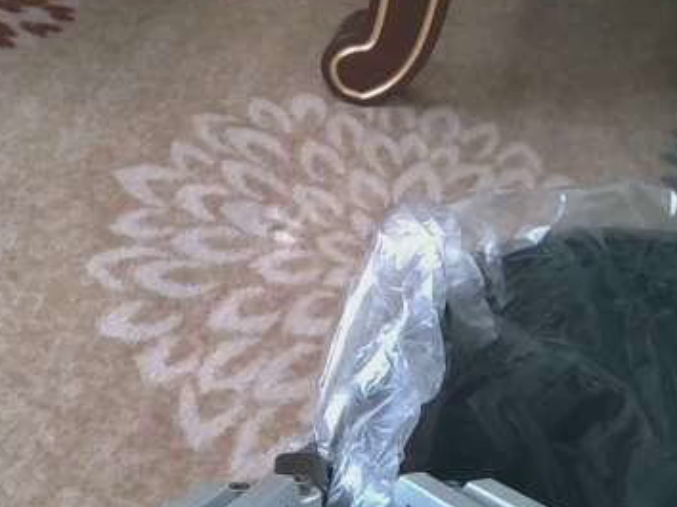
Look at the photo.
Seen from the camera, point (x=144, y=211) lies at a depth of 22 inches.
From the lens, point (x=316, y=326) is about 21 inches away.
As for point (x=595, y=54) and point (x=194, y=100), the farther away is point (x=595, y=54).
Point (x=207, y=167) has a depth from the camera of 24 inches.
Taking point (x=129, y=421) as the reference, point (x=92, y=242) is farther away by 4 inches.
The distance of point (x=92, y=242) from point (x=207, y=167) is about 5 inches.
